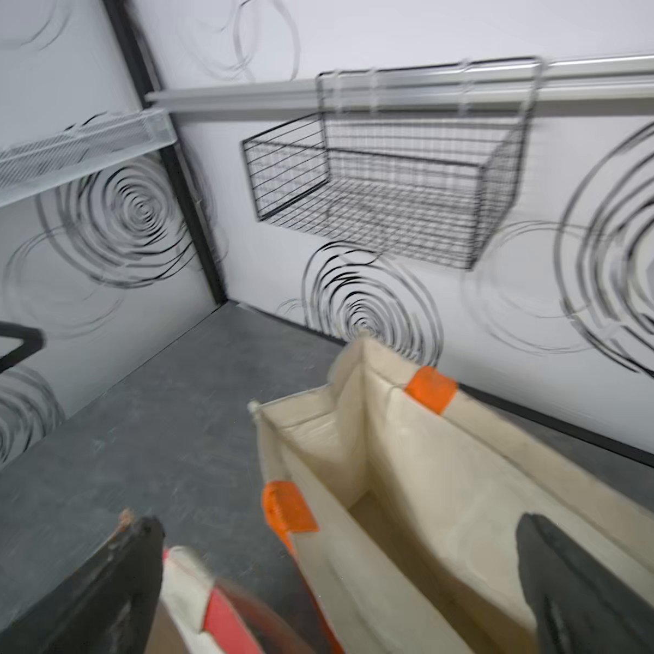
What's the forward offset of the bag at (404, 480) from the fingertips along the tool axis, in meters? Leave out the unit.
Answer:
0.188
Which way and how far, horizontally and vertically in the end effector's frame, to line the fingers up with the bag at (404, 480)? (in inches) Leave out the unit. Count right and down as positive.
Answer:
2.3, 7.5
